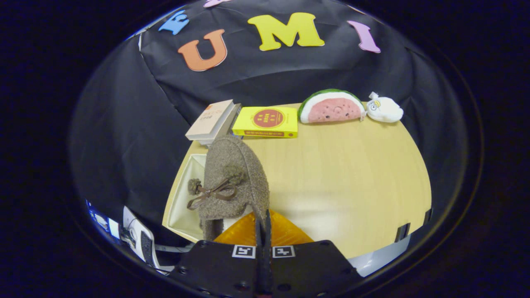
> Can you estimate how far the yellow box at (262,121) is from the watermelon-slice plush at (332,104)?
approx. 0.307 metres
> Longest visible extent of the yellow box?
approx. 0.268 metres
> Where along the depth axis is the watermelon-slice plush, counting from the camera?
approx. 0.468 metres
